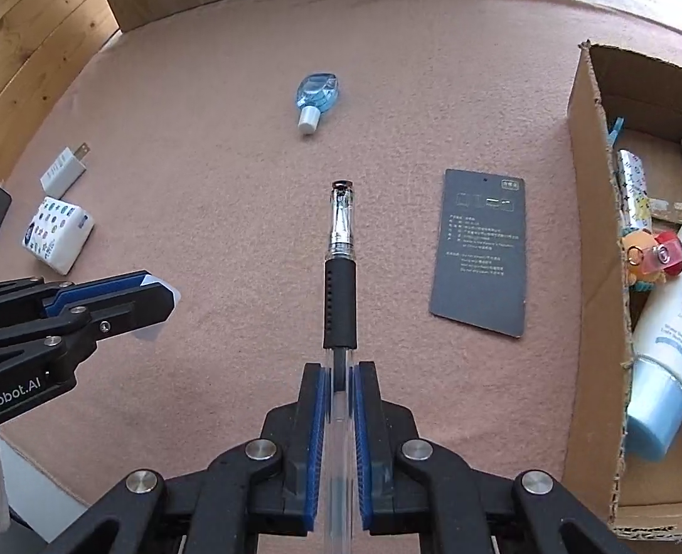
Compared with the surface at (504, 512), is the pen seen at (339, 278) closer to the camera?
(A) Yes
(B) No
B
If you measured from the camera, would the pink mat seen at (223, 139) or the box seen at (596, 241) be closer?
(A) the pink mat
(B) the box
B
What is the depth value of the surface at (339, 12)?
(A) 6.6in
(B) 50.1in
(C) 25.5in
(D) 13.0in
D
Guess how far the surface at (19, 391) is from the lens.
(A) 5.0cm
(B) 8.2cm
B
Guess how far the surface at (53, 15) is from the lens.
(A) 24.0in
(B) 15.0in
B
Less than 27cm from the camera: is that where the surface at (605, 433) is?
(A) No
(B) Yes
B
